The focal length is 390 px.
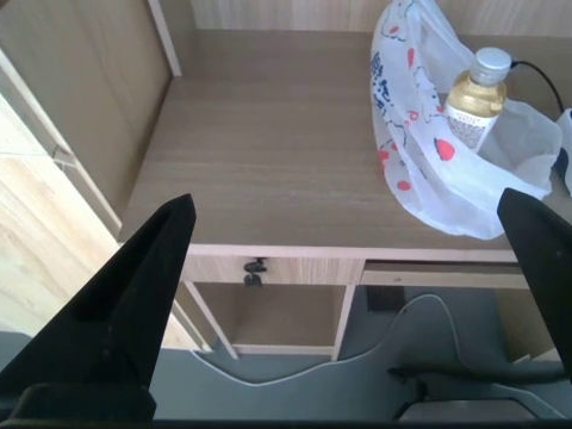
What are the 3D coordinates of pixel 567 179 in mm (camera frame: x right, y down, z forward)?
(342, -43, 467)

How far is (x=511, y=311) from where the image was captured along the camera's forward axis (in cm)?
95.7

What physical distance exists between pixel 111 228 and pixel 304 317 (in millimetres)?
557

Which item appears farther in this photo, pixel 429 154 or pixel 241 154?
pixel 241 154

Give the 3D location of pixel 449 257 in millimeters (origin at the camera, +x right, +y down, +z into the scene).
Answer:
(184, 50, 441)

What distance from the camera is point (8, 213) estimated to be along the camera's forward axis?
0.49m

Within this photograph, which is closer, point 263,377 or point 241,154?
point 241,154

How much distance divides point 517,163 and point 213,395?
82.3 centimetres

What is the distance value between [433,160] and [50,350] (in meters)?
0.41

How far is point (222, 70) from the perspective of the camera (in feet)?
2.05

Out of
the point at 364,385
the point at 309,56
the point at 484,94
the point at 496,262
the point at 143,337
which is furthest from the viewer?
the point at 364,385

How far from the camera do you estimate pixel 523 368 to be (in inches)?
37.21

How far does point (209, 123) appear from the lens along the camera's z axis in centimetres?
55.8

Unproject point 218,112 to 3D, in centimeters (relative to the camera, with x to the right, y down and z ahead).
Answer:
(-9.5, -14.2, 56.9)

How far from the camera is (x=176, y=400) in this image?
37.24 inches

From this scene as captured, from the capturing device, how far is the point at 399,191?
43.7cm

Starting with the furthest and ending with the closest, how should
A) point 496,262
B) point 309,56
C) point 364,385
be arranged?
1. point 364,385
2. point 309,56
3. point 496,262

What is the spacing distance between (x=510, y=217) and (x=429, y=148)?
0.32 metres

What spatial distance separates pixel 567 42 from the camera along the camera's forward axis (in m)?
0.65

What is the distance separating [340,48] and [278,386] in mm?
756

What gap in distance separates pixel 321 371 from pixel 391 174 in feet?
2.20

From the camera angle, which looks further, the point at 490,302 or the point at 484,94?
the point at 490,302

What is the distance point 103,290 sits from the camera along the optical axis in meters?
0.09
